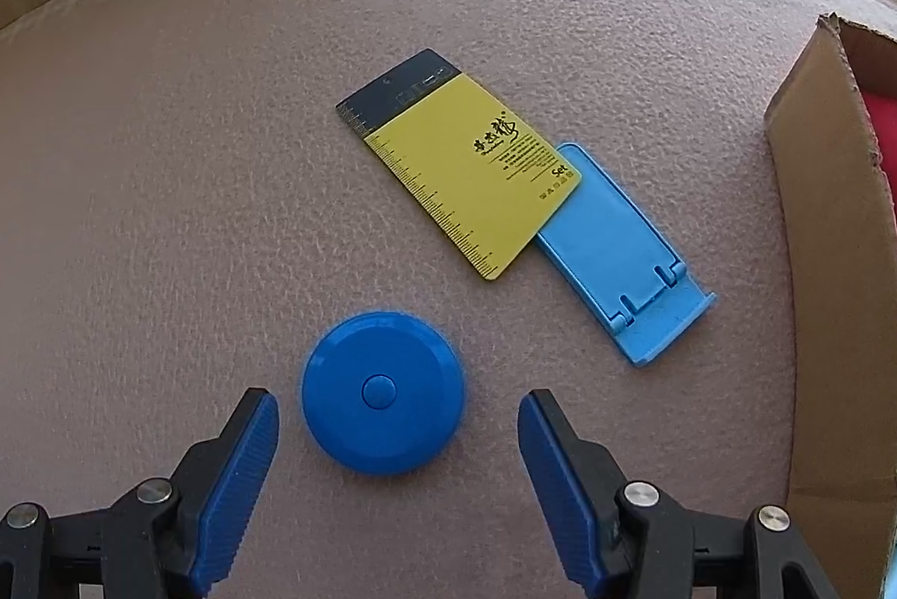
the round blue disc at (383, 381) width across: 1.9 inches
the yellow ruler card at (491, 181) z-depth: 6.4 inches
